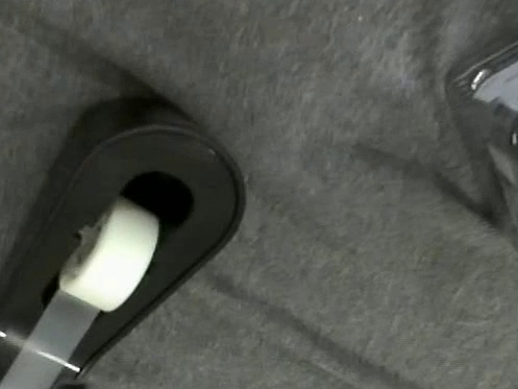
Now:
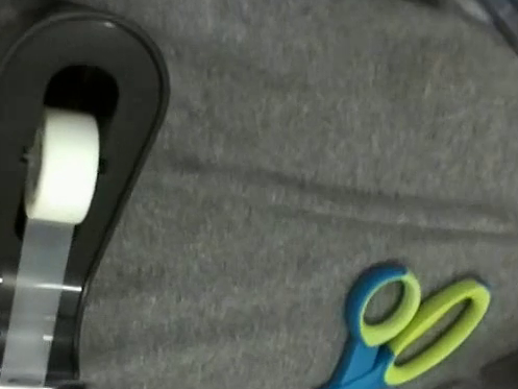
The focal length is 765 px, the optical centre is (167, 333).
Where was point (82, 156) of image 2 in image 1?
[136, 253]
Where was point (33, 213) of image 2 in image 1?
[68, 287]
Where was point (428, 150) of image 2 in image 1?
[440, 346]
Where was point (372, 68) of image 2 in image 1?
[418, 258]
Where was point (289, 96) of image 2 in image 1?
[335, 255]
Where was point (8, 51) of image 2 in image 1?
[106, 138]
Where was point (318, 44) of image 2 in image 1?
[378, 220]
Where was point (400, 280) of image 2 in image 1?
out of view
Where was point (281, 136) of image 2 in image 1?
[315, 287]
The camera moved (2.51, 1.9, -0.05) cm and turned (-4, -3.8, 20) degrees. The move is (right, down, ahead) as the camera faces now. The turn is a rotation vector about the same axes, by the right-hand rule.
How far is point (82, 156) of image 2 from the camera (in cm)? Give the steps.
In image 1: (136, 253)
Lens distortion: small
Without the rotation = (136, 253) rotated by (4, 3.8, -20) degrees = (151, 207)
Disparity in x = 151 - 82 = 69 px
Pixels from centre = 151 - 167 = -16 px
Depth = (focal length * move right - pixels from centre * move ahead) / disparity = (765 * 2.51 - (-16) * (-0.05)) / 69 = (1920.15 - 0.8) / 69 = 1919.35 / 69 = 27.8 cm
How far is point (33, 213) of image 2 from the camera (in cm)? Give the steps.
In image 1: (68, 287)
Lens distortion: small
Without the rotation = (68, 287) rotated by (4, 3.8, -20) degrees = (99, 263)
Disparity in x = 99 - 33 = 66 px
Pixels from centre = 99 - 167 = -68 px
Depth = (focal length * move right - pixels from centre * move ahead) / disparity = (765 * 2.51 - (-68) * (-0.05)) / 66 = (1920.15 - 3.4) / 66 = 1916.75 / 66 = 29.0 cm
